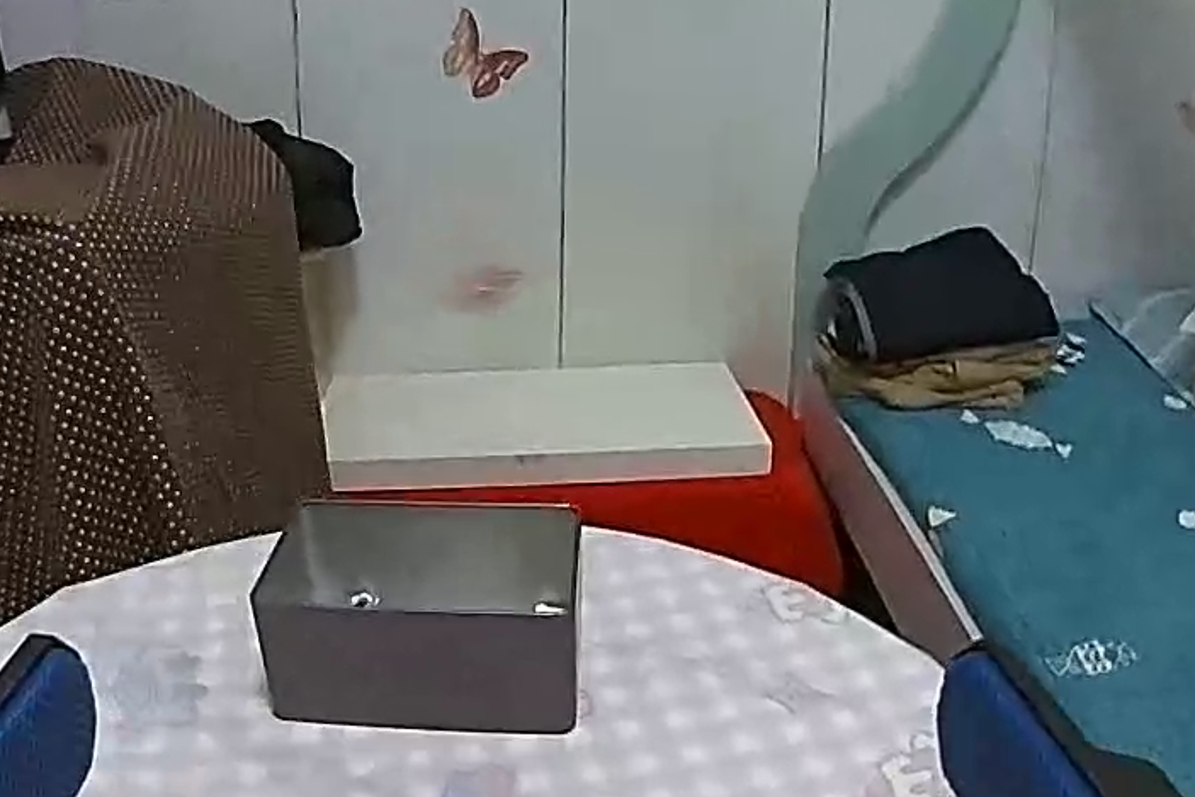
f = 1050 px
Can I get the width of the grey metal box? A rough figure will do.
14 cm

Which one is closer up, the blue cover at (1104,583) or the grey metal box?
the grey metal box

